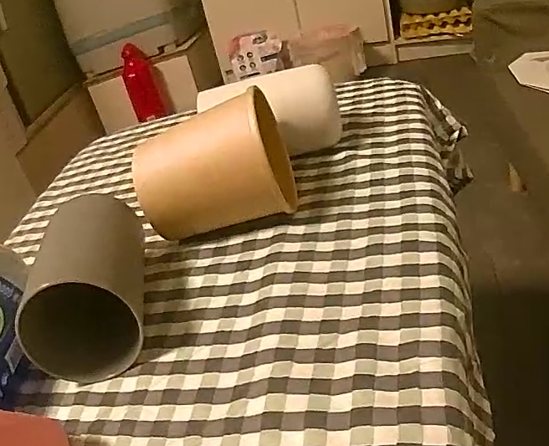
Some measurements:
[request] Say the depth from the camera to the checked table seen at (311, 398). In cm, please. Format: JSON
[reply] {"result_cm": 21.7}
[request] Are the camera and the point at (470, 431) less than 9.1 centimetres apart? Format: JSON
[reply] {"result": false}
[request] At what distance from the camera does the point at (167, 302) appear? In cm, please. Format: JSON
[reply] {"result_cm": 30.6}
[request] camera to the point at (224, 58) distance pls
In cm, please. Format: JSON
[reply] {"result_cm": 208.3}
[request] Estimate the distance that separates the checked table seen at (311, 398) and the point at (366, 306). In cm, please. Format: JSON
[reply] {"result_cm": 6.0}
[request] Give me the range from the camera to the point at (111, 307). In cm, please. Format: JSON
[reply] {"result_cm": 30.7}
